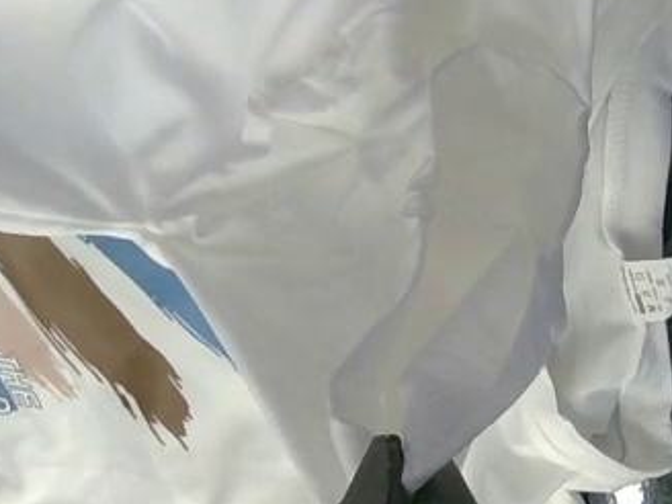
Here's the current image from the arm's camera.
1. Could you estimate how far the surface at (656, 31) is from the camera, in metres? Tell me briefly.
Looks like 0.235 metres.
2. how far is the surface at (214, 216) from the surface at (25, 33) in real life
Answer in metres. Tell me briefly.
I get 0.086 metres.
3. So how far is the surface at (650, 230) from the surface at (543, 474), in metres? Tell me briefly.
approx 0.112 metres
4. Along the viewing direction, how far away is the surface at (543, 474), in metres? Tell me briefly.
It's roughly 0.317 metres from the lens.
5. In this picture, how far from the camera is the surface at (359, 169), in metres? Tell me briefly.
I'd estimate 0.274 metres.
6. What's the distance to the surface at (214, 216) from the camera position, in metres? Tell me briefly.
About 0.299 metres.
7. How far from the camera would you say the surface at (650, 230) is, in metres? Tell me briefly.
It's 0.268 metres away.
